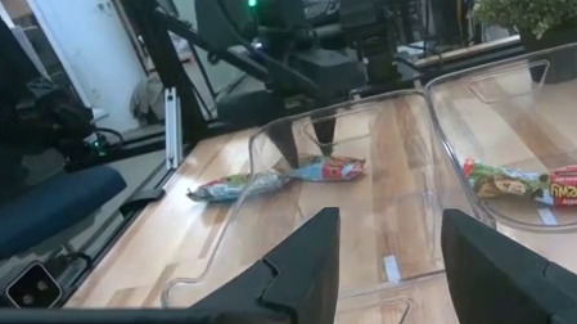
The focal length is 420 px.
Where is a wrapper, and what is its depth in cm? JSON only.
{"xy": [224, 189], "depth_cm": 51.8}
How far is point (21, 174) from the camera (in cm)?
155.5
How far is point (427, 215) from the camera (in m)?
0.39
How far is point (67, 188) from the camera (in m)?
1.48
